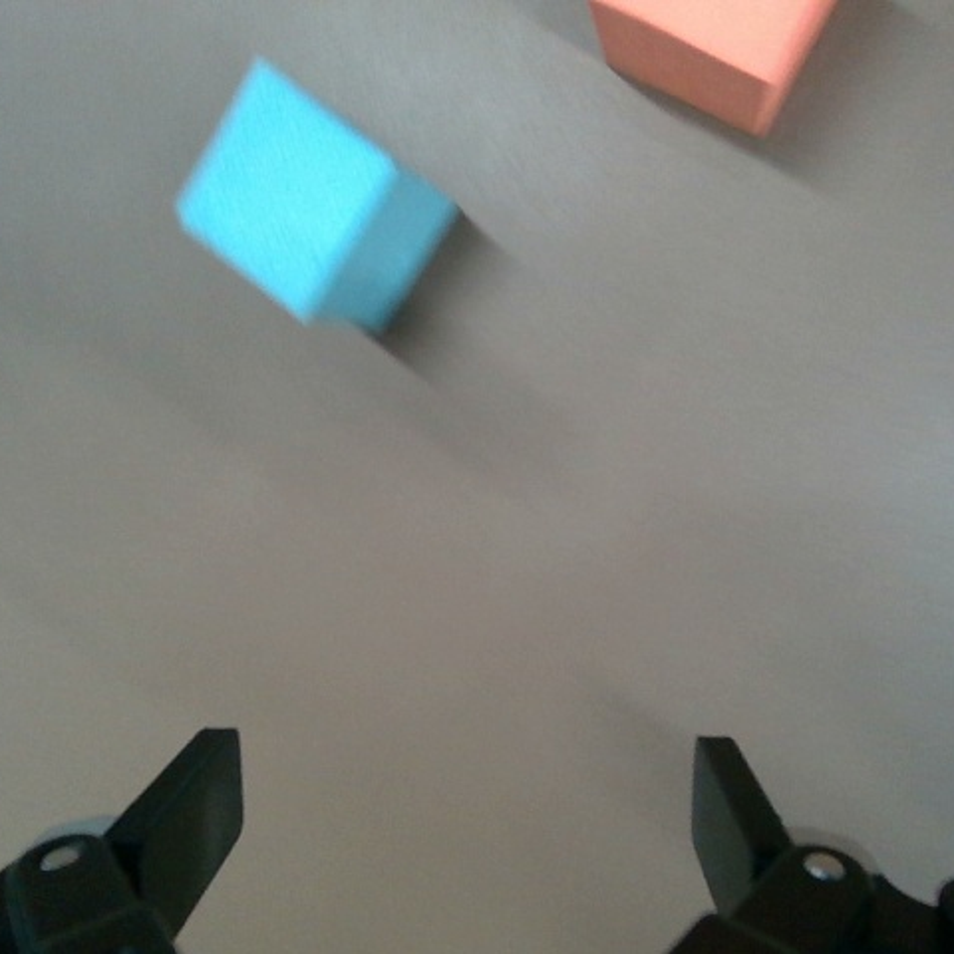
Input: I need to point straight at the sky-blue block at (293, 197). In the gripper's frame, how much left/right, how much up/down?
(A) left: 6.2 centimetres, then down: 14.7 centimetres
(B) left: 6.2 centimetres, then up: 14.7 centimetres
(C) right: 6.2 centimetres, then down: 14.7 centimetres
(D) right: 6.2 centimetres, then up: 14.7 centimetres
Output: B
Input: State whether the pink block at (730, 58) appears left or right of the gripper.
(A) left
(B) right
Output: B
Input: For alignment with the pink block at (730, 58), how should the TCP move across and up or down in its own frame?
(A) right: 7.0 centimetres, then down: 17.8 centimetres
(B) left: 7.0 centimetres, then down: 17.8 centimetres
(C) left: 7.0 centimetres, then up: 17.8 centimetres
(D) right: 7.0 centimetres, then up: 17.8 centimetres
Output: D
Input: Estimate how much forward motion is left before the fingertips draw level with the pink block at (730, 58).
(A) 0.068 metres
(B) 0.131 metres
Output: A
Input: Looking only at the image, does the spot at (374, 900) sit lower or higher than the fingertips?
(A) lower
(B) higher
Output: A
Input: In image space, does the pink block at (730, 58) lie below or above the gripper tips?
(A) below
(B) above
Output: B
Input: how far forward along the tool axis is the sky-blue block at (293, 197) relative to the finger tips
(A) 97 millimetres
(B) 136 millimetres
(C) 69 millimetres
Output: A
